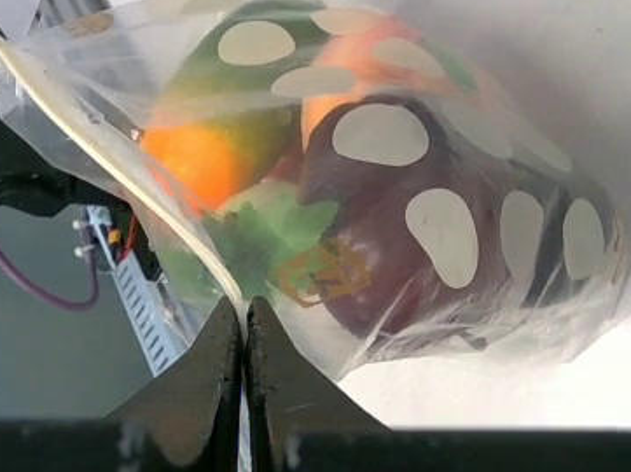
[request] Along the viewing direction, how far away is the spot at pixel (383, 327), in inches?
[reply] 8.3 inches
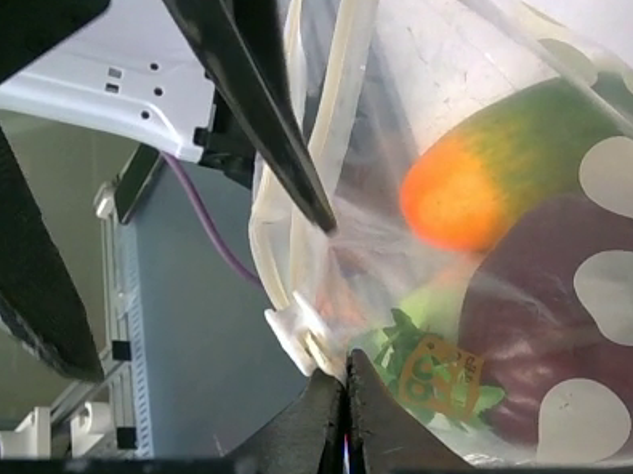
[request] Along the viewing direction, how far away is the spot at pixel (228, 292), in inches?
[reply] 27.4 inches
